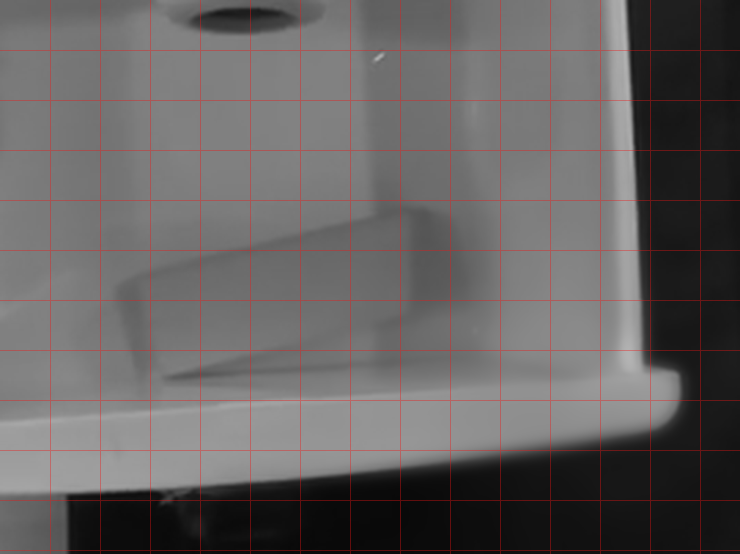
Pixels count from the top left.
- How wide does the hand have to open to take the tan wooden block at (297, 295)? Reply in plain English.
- Roughly 2.7 centimeters.
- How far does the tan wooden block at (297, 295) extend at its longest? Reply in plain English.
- It's 8.1 centimeters long.
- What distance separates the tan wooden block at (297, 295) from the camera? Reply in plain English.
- It's roughly 31.8 centimeters from the lens.
